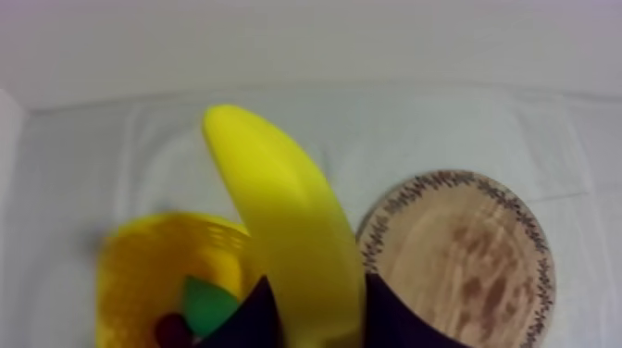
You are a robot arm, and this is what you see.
Of point (45,329) and point (603,236), the shallower in depth is point (45,329).
Measured from the camera, point (583,233) is 482 mm away.
Along the camera's viewing axis, point (186,175) is 496 mm out.
The distance from the camera to point (378,197) is 509 mm.
Point (506,288) has a depth from the camera of 462 mm.
In the real scene, point (192,201) and point (45,329) are separated by 320 mm, point to point.
Looking through the camera, point (192,201) is about 482 mm away.
